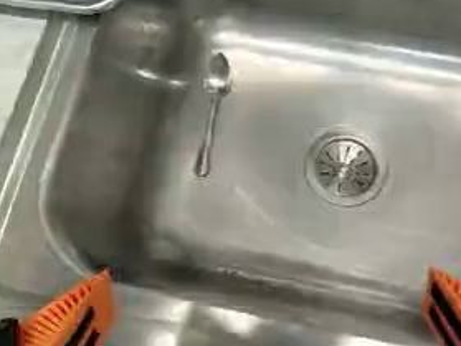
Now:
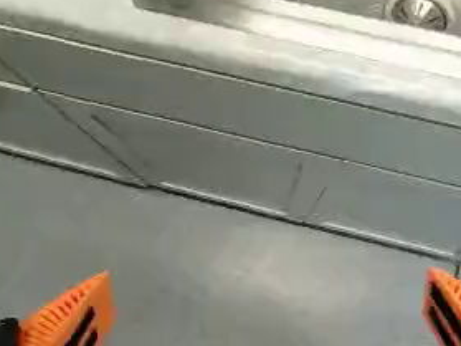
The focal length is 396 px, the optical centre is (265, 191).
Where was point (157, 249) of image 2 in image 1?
out of view
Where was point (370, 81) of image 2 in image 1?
out of view
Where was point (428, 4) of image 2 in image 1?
[356, 147]
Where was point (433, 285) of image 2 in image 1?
on the gripper
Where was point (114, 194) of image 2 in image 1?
hidden
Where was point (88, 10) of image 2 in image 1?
out of view
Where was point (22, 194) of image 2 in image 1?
out of view
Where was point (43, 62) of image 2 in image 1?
out of view
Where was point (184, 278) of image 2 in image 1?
out of view
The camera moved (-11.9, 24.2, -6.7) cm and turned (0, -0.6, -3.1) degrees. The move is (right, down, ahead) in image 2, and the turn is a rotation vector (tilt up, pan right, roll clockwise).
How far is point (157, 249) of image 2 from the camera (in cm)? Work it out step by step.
Match in image 1: out of view, so can't triangulate
Estimated depth: about 111.6 cm
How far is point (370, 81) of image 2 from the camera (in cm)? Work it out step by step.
Match in image 1: out of view, so can't triangulate
Estimated depth: about 34.2 cm
